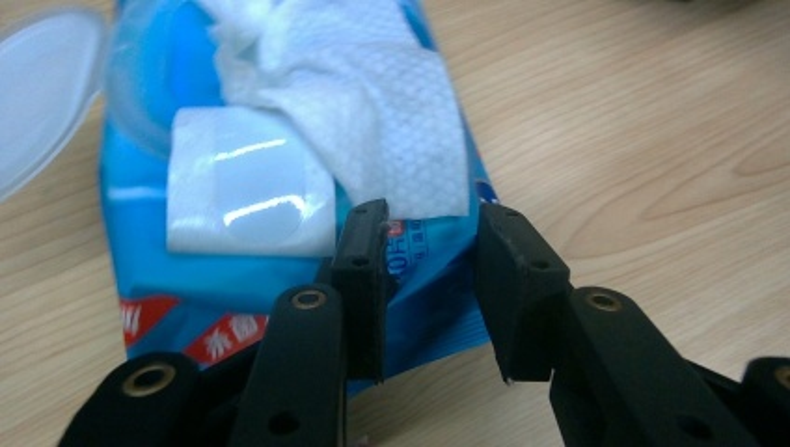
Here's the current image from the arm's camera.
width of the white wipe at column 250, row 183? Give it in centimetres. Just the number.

4.7

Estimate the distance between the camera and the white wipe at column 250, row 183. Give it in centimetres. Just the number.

11.8

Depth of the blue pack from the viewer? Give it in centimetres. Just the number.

11.4

